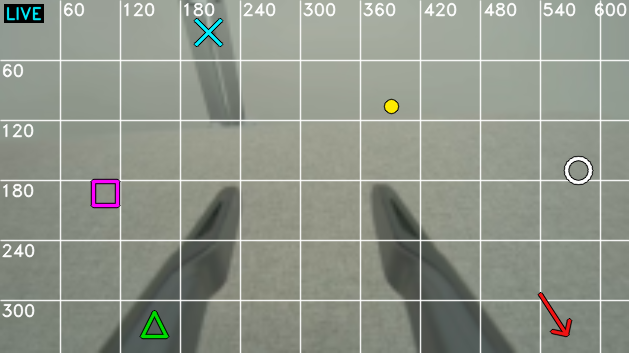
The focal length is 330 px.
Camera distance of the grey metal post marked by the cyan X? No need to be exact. 58 cm
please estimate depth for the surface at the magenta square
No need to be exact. 26 cm
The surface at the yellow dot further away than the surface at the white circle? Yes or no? yes
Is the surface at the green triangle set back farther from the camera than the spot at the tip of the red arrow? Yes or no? no
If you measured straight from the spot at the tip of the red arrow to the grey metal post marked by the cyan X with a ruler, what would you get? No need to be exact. 62 cm
